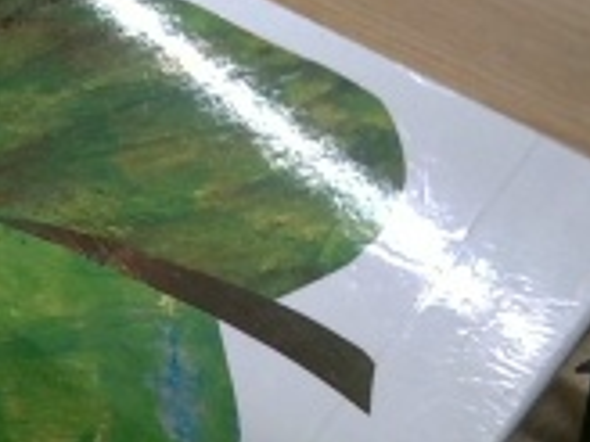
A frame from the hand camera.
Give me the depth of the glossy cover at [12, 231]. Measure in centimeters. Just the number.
9.1
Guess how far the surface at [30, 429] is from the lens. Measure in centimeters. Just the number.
8.1
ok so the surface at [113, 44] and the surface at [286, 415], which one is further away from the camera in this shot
surface at [113, 44]
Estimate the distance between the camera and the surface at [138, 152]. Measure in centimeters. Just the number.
9.3
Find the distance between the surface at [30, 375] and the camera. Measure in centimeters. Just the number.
8.4
